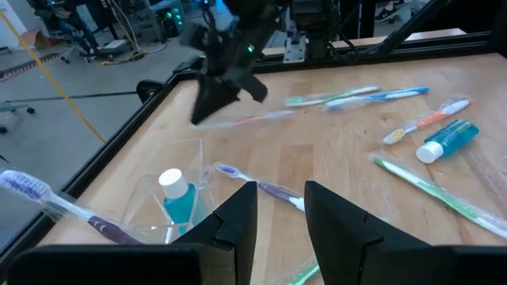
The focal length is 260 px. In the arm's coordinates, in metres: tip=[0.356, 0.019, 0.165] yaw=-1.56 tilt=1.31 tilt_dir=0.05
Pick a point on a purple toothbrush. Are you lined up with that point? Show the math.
Purple toothbrush: pixel (47, 201)
Where the gripper would land if lowered straight down: below the image
Error right in the image ≈ -0.168 m
Error up in the image ≈ 0.049 m
Image right, in the arm's axes = (cos(yaw), sin(yaw)) = (cos(-1.56), sin(-1.56)) = (0.011, -1.000)
Image up, in the arm's axes = (-sin(yaw), cos(yaw)) = (1.000, 0.011)
Move = error right * image right + error up * image up = -0.168 * (0.011, -1.000) + 0.049 * (1.000, 0.011) = (0.047, 0.169) m
Goal = tip + move = (0.356, 0.019) + (0.047, 0.169) = (0.403, 0.188) m
Length of the move = sqrt(0.047^2 + 0.169^2) = 0.175 m
Lined up (within 0.02 m)? 0.175 >= 0.02, so no
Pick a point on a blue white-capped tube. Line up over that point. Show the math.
Blue white-capped tube: pixel (177, 197)
Where the gripper would land if lowered straight down: below the image
Error right in the image ≈ -0.100 m
Error up in the image ≈ 0.094 m
Image right, in the arm's axes = (cos(yaw), sin(yaw)) = (cos(-1.56), sin(-1.56)) = (0.011, -1.000)
Image up, in the arm's axes = (-sin(yaw), cos(yaw)) = (1.000, 0.011)
Move = error right * image right + error up * image up = -0.100 * (0.011, -1.000) + 0.094 * (1.000, 0.011) = (0.093, 0.101) m
Goal = tip + move = (0.356, 0.019) + (0.093, 0.101) = (0.449, 0.120) m
Length of the move = sqrt(0.093^2 + 0.101^2) = 0.137 m
Lined up to begin with (within 0.02 m)? 0.137 >= 0.02, so no
